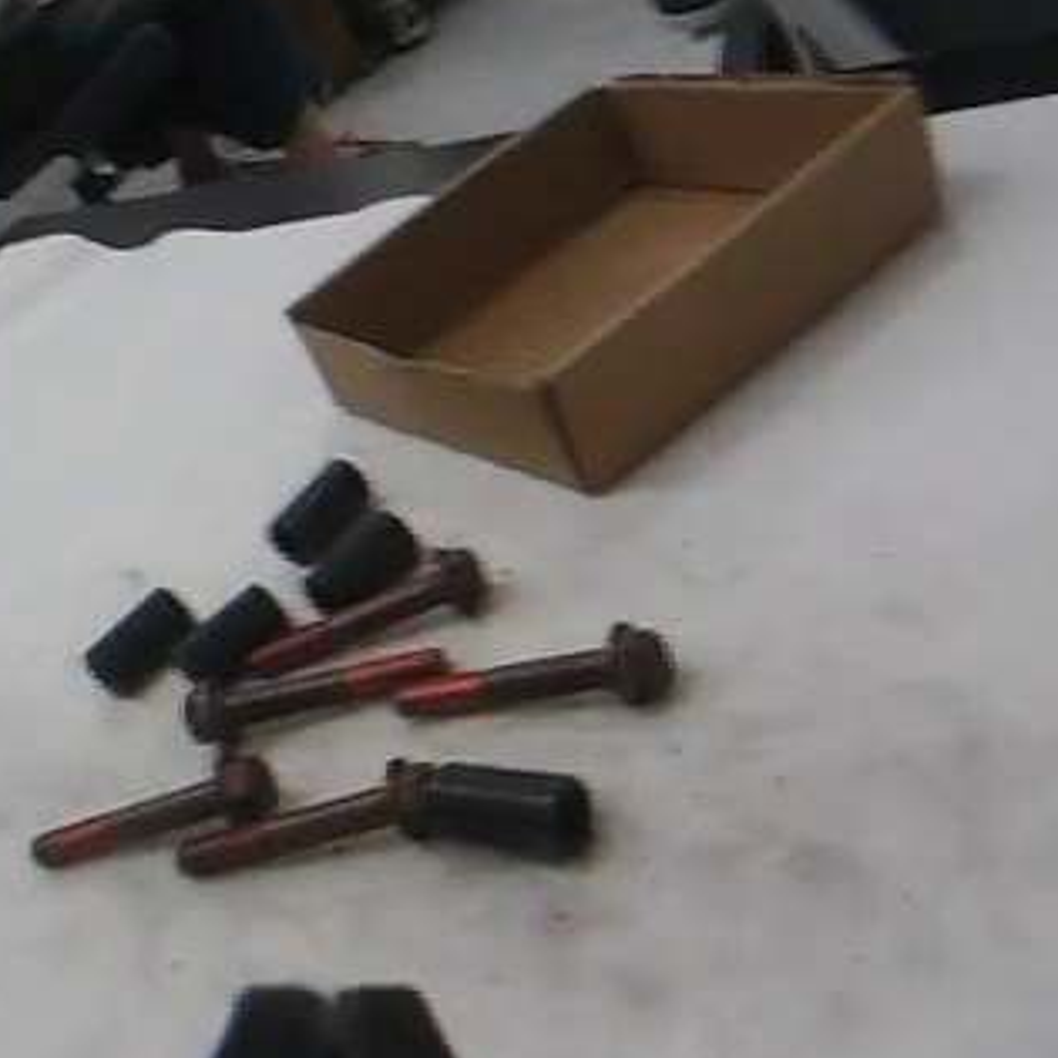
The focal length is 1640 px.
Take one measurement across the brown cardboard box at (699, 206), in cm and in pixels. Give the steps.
Actual span ≈ 17.7 cm
Opposite edges: (410, 428), (869, 77)
Apparent span = sqrt((869 - 410)^2 + (428 - 77)^2) = 578 px
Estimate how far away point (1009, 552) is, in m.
0.365
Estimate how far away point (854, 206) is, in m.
0.480
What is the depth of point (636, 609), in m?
0.408
